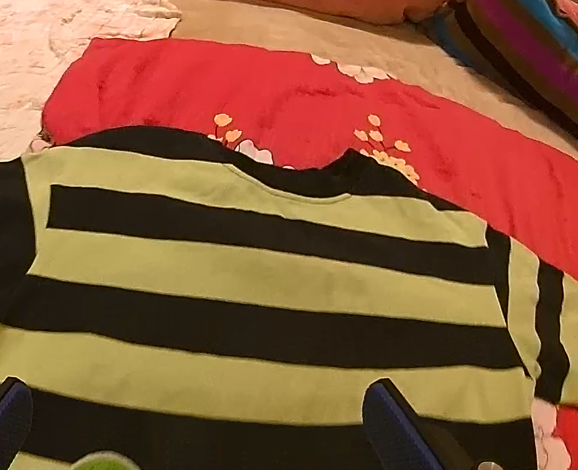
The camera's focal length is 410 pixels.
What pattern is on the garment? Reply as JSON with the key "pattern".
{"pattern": "stripes"}

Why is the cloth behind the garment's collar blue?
The cloth behind the collar is actually red, with some flowers on it.

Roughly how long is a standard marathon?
About 42 kilometres

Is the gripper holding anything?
No, the gripper doesn't appear to be holding anything.

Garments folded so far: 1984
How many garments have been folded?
1984 garments

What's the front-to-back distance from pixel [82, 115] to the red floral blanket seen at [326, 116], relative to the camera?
11.1 centimetres

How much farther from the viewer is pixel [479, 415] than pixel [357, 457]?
3.9 centimetres

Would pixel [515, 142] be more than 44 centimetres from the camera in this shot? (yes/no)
yes

